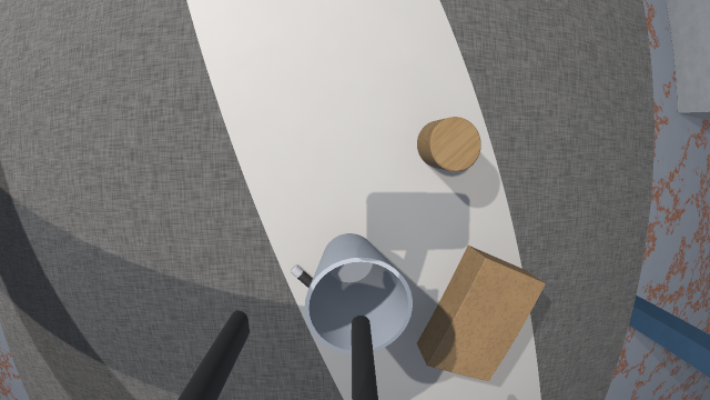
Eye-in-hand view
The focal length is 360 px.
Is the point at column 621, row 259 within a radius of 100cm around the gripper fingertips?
Yes.

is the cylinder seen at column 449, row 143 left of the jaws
No.

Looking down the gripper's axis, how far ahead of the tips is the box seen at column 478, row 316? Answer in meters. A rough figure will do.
Around 0.17m forward.

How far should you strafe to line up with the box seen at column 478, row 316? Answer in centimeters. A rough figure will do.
Estimate: 14cm to the right.

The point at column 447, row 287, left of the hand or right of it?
For the point at column 447, row 287, it's right.

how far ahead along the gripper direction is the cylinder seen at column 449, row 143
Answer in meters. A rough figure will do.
0.17m in the pointing direction.

